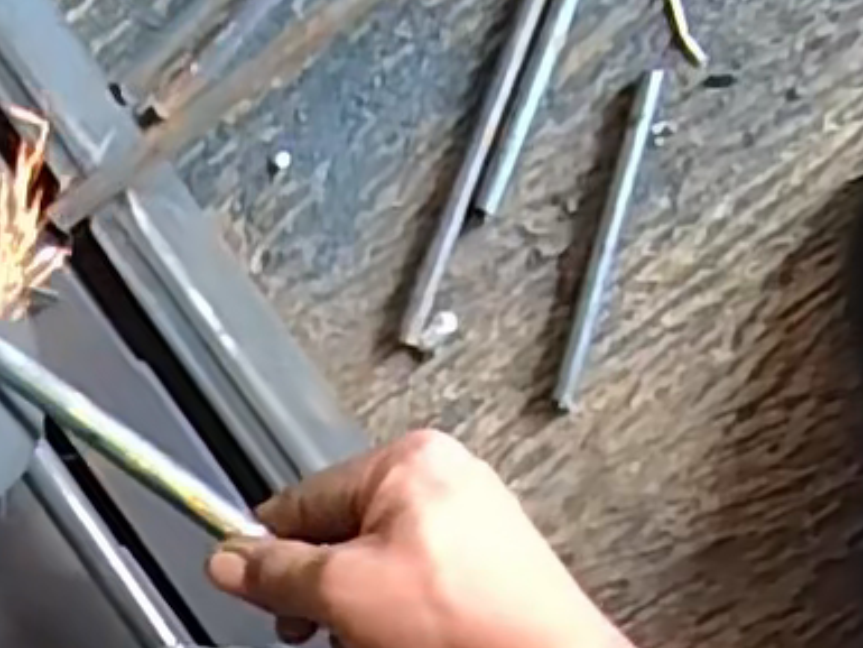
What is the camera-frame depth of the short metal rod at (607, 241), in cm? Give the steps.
Edge pixels: (656, 69), (560, 411)
Real span parallel to the image plane ~ 15.9 cm
Span in the image = sqrt((656 - 560)**2 + (411 - 69)**2) = 355 px
Focal length ~ 1350 px
Distance from the camera = focal length * real span / span in the image = 1350 * 15.9 / 355 = 60.5 cm
